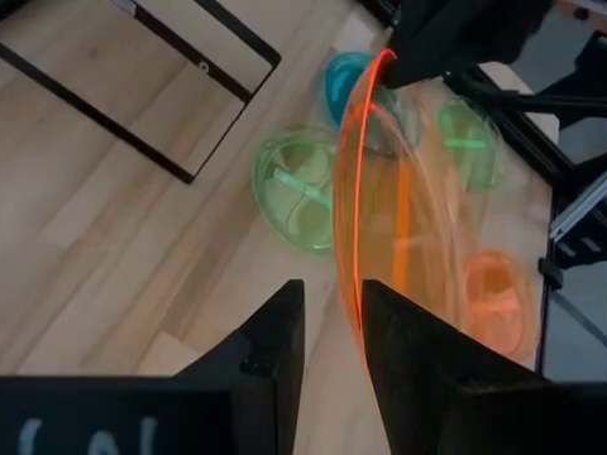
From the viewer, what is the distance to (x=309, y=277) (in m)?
0.424

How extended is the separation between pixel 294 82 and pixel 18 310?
36.2 centimetres

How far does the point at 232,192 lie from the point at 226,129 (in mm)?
70

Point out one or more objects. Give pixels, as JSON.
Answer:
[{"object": "plate", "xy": [382, 228]}]

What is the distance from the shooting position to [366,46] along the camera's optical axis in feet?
1.901

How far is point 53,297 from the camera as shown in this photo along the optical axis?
0.998ft

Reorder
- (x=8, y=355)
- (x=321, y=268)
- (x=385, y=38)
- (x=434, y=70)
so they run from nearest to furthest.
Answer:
1. (x=434, y=70)
2. (x=8, y=355)
3. (x=321, y=268)
4. (x=385, y=38)

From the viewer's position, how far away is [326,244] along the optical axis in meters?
0.445

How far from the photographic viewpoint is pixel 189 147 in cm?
39.6

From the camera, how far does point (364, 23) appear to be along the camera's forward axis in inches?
23.35

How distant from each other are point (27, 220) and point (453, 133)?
556 mm

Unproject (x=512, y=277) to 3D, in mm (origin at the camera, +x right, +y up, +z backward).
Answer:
(302, -72, -589)

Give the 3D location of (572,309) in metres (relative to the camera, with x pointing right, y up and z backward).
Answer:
(1.482, -0.450, -2.238)

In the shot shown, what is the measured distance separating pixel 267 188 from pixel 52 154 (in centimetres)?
19.4

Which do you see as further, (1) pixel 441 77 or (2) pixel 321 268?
(1) pixel 441 77

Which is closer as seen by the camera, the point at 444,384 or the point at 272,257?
the point at 444,384

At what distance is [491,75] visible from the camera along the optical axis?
28.71 inches

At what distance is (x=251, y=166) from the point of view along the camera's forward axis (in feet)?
1.397
